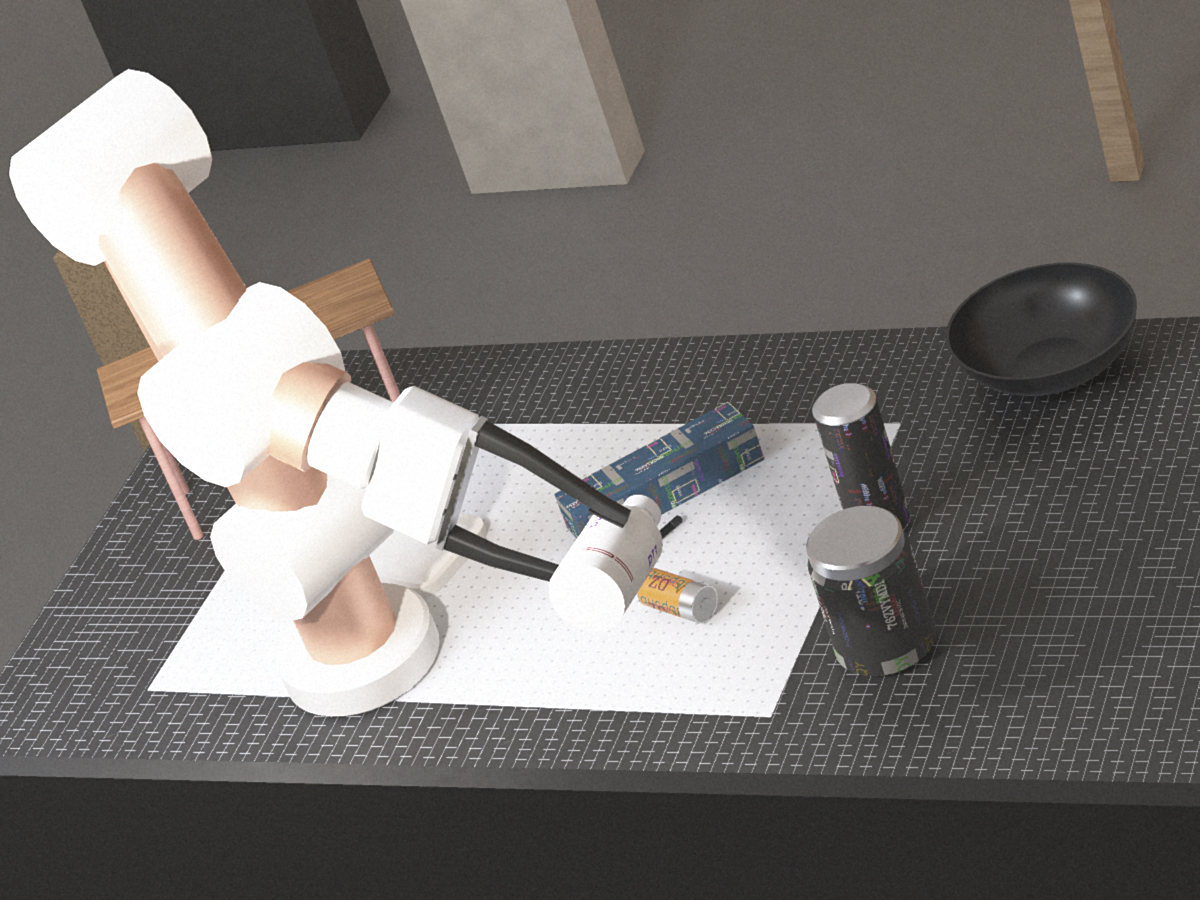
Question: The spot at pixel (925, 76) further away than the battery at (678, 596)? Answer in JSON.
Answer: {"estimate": true}

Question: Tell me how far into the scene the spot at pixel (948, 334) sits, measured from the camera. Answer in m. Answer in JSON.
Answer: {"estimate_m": 2.74}

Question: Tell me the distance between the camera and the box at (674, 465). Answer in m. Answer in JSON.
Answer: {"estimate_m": 2.71}

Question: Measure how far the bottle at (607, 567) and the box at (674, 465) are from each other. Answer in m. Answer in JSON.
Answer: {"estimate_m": 0.48}

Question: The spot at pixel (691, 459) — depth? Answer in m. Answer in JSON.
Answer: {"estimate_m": 2.72}

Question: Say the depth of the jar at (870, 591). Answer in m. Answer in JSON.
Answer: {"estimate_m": 2.42}

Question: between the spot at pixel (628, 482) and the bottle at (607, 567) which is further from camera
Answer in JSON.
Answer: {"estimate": "spot at pixel (628, 482)"}

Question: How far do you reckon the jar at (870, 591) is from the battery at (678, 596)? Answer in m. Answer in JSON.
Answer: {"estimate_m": 0.22}

